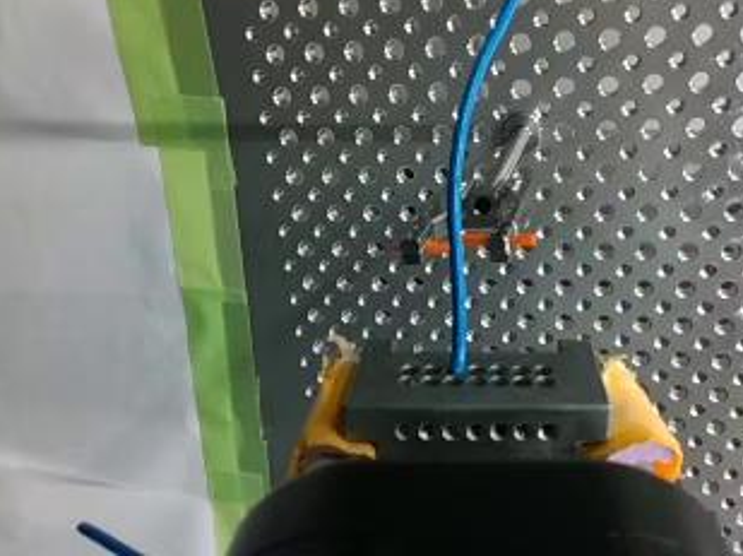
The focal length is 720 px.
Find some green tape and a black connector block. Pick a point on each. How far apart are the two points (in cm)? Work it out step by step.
Green tape: pixel (186, 99), depth ≈ 37.3 cm
Black connector block: pixel (482, 422), depth ≈ 10.9 cm
Difference across the image ≈ 18.6 cm
Depth difference = 37.3 - 10.9 = 26.4 cm
Straight-line distance = √(difference across the image² + depth difference²) = √(18.6² + 26.4²) = 32.3 cm
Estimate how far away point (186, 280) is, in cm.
41.6
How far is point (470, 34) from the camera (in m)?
0.34
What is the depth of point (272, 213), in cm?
38.9
